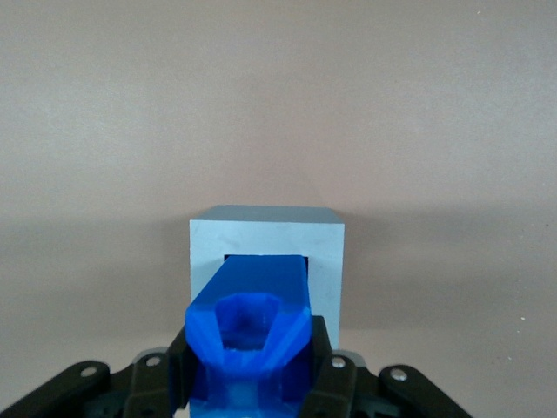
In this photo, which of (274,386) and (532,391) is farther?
(532,391)

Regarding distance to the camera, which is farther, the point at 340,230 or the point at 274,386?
the point at 340,230

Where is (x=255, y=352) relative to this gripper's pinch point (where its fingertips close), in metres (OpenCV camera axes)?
(0.000, -0.003, -0.036)

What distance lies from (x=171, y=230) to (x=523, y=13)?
0.322m

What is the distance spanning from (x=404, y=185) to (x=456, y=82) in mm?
90

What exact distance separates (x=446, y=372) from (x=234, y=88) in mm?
298

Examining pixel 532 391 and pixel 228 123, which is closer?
pixel 228 123

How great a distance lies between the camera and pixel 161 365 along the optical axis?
10.3 cm

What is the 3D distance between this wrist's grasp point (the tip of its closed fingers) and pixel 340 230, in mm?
70

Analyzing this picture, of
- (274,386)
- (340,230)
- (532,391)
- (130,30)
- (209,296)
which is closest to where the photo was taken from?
(274,386)

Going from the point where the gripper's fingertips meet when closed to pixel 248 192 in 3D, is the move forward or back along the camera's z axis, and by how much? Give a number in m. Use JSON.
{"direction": "forward", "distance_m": 0.115}

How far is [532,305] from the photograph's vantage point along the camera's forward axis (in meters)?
0.281

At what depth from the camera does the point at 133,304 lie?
28.1 centimetres

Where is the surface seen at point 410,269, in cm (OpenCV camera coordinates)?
(10.6, 5.0, 27.8)

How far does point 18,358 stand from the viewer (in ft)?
0.942

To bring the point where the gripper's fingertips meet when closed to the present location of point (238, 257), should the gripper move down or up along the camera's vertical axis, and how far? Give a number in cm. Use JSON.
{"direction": "up", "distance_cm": 2.6}

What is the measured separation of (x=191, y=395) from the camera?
119 mm

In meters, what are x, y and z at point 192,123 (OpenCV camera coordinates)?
(-0.071, -0.068, 0.264)

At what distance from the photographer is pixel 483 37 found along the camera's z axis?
0.256 meters

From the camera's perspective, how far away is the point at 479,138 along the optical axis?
265mm

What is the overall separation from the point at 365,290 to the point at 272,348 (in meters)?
0.178

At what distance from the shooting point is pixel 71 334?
285 millimetres

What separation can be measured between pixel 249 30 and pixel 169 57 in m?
0.065

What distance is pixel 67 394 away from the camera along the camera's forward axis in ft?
0.291

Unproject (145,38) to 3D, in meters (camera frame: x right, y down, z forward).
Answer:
(-0.105, -0.132, 0.256)

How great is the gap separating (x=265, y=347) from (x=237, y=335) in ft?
0.053

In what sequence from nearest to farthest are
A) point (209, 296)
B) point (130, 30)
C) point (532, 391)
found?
1. point (209, 296)
2. point (130, 30)
3. point (532, 391)
